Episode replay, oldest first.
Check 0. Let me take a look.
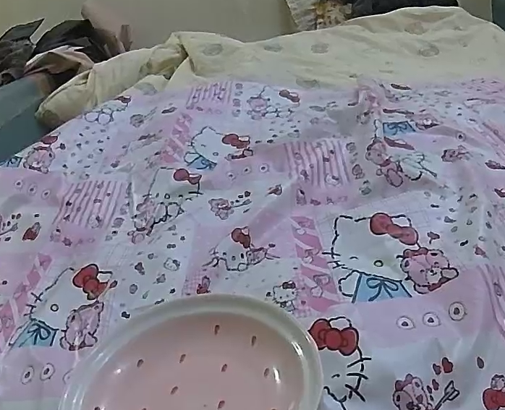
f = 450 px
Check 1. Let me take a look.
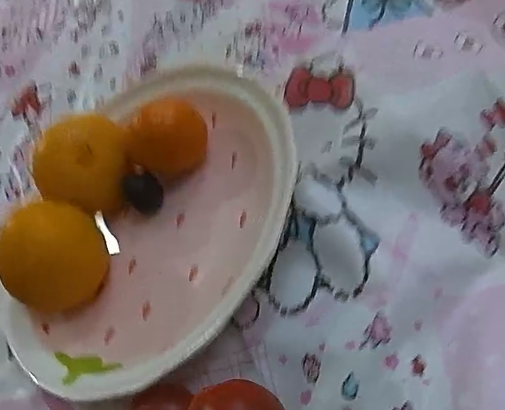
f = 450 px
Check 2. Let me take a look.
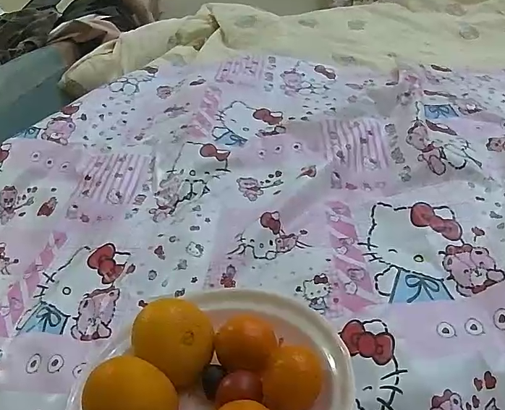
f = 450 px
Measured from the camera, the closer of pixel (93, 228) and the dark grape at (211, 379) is the dark grape at (211, 379).
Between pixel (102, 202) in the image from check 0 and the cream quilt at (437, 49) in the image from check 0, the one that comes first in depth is pixel (102, 202) in the image from check 0.
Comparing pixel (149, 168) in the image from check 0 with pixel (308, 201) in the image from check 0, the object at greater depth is pixel (149, 168) in the image from check 0.
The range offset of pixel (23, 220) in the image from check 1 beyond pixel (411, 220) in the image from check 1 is 34 mm.
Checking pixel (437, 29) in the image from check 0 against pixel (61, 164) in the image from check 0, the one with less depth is pixel (61, 164) in the image from check 0.
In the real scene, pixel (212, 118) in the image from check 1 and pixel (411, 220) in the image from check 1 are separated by 127 mm, point to point.
